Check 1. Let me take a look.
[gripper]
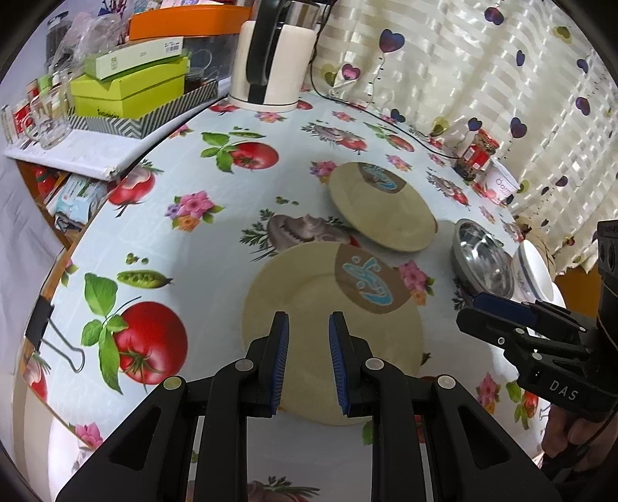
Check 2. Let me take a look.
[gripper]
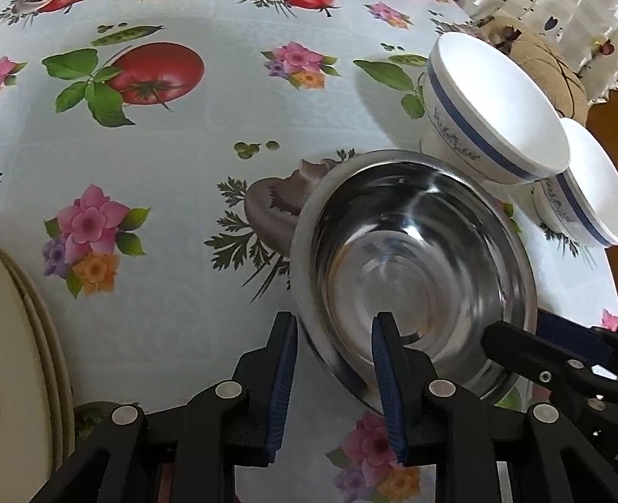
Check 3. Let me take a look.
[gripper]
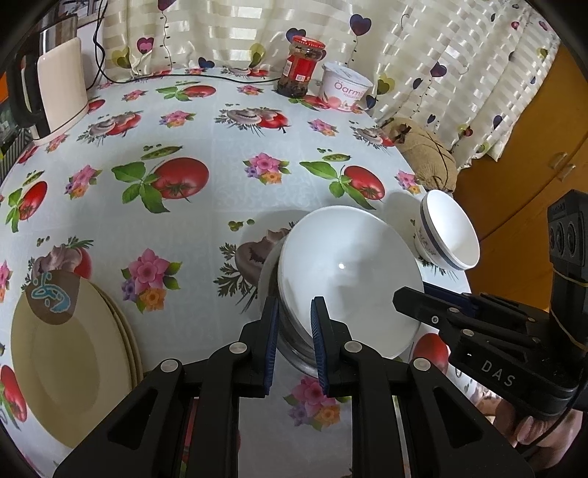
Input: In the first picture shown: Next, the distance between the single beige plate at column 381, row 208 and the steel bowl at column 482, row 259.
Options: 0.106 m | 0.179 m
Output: 0.179 m
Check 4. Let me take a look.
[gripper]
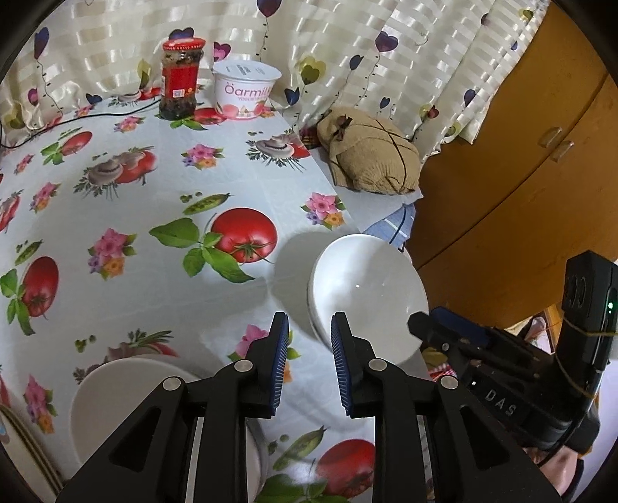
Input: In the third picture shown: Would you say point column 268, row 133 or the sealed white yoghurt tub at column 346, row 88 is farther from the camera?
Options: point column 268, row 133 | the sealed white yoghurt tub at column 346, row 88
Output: the sealed white yoghurt tub at column 346, row 88
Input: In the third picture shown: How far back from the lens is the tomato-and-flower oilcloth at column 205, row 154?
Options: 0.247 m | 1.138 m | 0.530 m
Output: 0.247 m
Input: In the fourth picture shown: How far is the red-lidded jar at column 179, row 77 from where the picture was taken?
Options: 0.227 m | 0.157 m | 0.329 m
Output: 0.227 m
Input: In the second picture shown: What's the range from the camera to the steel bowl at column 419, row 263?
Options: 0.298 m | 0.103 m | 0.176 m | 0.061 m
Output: 0.176 m
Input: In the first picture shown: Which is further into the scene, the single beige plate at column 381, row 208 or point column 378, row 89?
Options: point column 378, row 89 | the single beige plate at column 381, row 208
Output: point column 378, row 89
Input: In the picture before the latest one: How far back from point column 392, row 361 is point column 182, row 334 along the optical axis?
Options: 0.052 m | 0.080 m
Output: 0.080 m
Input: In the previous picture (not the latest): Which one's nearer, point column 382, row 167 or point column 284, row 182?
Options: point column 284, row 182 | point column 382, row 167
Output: point column 284, row 182
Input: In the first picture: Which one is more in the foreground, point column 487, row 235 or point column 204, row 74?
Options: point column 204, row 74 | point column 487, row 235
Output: point column 487, row 235
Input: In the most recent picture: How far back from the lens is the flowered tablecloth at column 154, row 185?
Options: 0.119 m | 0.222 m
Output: 0.222 m
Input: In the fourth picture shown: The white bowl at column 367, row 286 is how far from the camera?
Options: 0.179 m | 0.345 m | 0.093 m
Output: 0.179 m
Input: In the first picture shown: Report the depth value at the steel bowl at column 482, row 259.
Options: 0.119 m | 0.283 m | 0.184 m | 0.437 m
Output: 0.283 m
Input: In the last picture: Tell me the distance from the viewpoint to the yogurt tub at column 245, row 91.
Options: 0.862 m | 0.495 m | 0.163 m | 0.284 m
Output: 0.284 m
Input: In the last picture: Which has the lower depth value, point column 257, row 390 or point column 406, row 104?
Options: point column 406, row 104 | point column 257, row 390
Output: point column 257, row 390
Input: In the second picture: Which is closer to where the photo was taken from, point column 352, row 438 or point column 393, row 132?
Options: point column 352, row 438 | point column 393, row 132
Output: point column 352, row 438
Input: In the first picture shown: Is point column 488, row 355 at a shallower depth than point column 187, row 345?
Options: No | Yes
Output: No
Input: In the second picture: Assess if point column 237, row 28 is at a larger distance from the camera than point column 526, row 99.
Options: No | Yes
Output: Yes
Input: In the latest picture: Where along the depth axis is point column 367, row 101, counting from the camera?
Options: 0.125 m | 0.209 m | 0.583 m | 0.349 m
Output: 0.583 m
